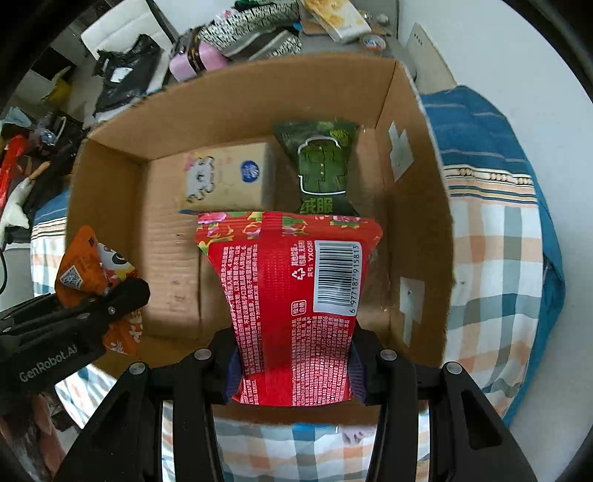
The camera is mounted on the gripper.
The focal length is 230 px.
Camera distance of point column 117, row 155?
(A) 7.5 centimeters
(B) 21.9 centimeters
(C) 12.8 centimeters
(B) 21.9 centimeters
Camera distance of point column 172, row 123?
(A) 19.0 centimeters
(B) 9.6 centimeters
(A) 19.0 centimeters
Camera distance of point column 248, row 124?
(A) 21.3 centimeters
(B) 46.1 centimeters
(A) 21.3 centimeters
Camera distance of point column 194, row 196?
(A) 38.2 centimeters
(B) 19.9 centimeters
(B) 19.9 centimeters
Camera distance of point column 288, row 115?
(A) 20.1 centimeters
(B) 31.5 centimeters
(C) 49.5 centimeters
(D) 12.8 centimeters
(A) 20.1 centimeters
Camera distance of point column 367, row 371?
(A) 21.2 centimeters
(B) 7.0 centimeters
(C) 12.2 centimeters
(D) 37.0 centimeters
(B) 7.0 centimeters
